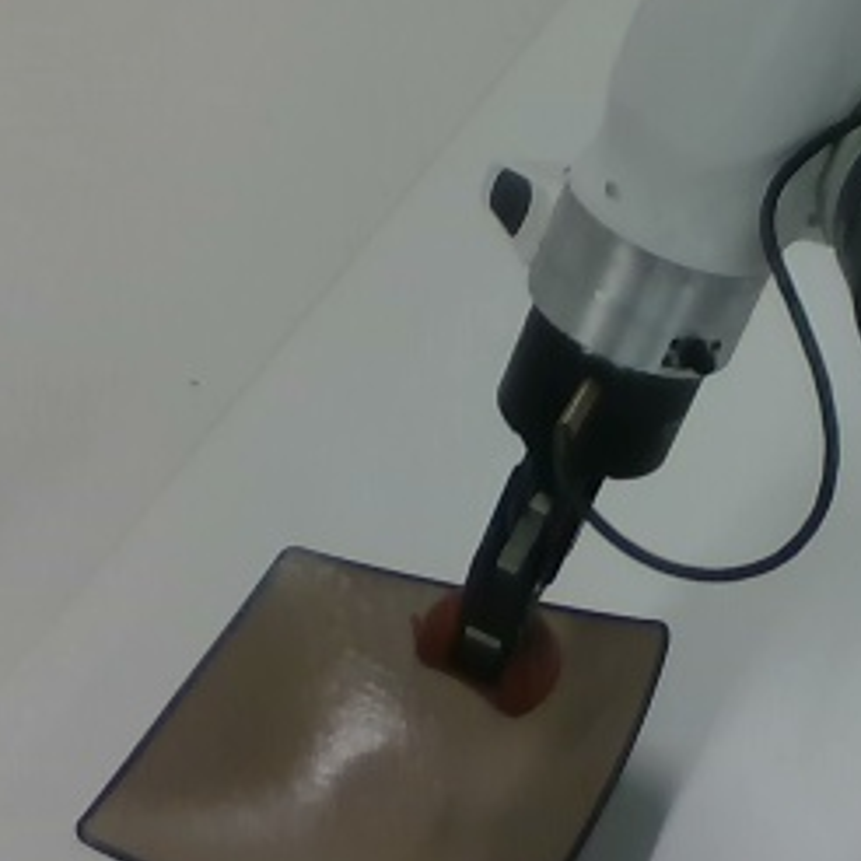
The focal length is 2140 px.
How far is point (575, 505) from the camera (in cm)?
86.2
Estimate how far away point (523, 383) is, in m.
0.833
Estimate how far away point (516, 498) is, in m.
0.840
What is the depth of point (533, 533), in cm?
83.8
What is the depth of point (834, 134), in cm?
77.6
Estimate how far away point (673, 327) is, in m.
0.793
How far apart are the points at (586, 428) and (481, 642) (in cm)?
12.5
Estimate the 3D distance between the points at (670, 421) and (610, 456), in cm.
2.8
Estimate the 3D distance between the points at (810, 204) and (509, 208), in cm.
12.5
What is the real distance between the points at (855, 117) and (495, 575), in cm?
22.3
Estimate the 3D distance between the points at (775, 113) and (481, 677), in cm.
28.9
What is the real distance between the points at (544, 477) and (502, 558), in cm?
3.6
